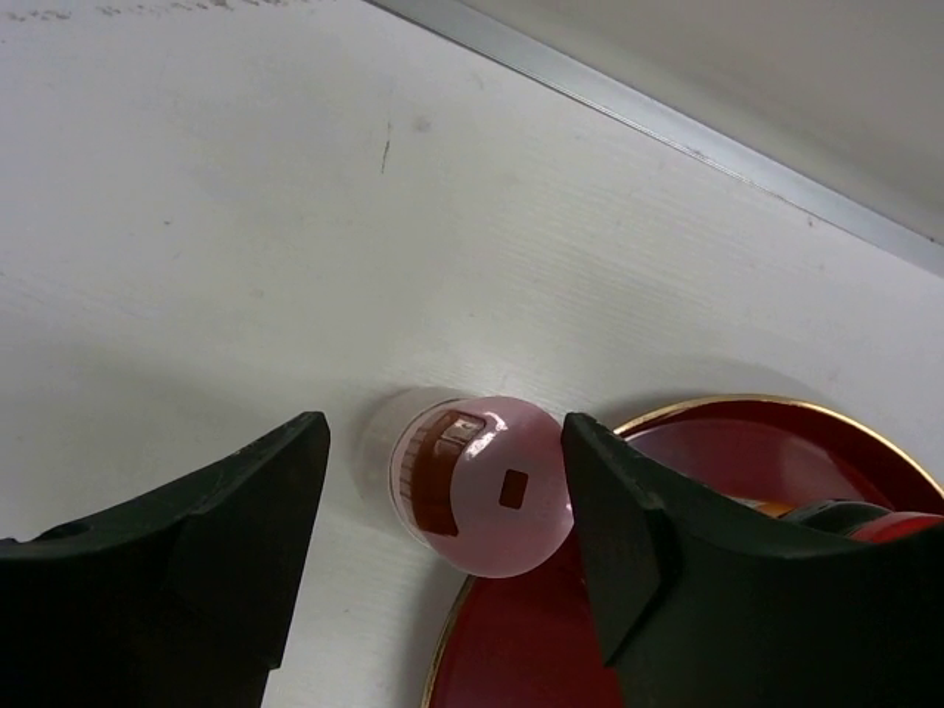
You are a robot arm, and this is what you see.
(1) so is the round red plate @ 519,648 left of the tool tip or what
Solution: Nope.
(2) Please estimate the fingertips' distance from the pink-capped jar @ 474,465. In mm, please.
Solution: 14 mm.
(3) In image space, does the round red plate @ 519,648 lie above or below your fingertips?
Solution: Below.
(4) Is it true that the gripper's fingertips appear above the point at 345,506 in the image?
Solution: Yep.
